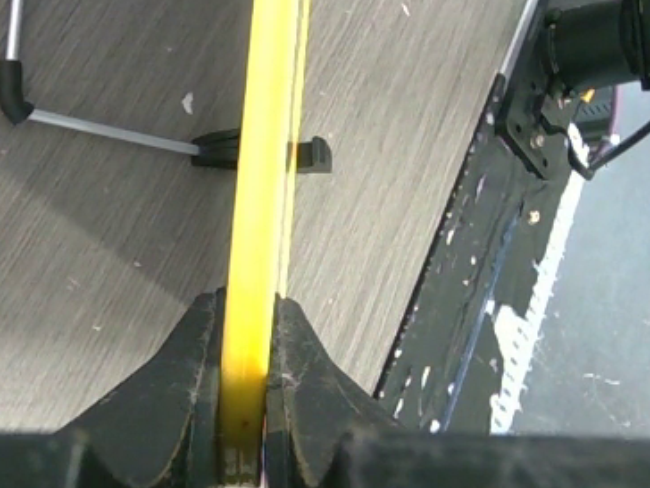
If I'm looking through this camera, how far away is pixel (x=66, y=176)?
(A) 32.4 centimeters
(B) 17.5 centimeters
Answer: A
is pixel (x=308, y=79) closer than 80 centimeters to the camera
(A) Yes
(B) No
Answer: A
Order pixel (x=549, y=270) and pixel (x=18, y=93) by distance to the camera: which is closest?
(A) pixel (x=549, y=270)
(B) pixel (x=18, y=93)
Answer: B
